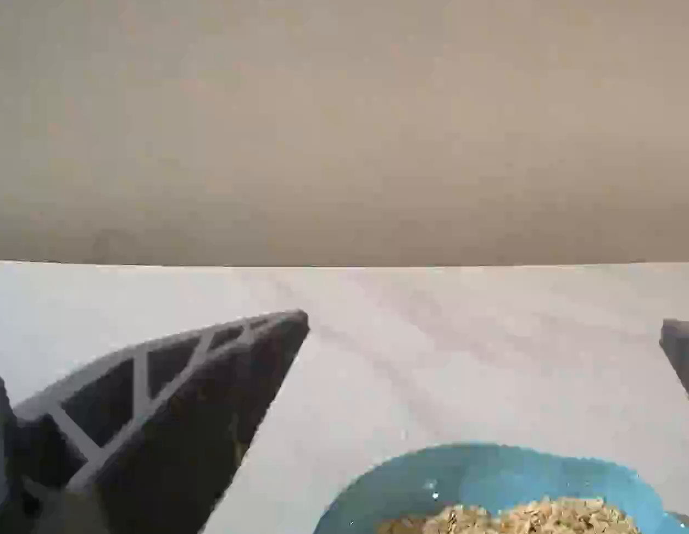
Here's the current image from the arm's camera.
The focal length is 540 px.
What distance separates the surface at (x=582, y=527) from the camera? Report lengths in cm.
Around 34.8 centimeters.
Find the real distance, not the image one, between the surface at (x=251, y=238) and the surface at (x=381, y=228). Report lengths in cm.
Around 24.7 centimeters.
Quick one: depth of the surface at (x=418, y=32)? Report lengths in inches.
Around 37.1 inches.
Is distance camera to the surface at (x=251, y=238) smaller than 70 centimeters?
No.
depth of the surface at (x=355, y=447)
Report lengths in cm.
Around 49.8 centimeters.
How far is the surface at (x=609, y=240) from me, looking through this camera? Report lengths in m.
Around 1.071 meters.
